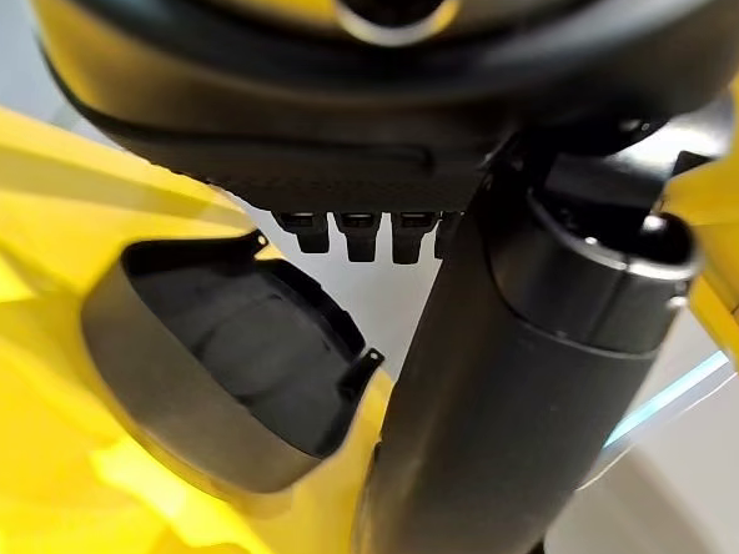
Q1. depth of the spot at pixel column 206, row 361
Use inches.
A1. 6.2 in.

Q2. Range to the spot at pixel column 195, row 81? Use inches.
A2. 2.0 in.

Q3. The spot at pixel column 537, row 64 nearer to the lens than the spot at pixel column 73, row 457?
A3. Yes.

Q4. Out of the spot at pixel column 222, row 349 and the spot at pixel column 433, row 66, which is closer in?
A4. The spot at pixel column 433, row 66.

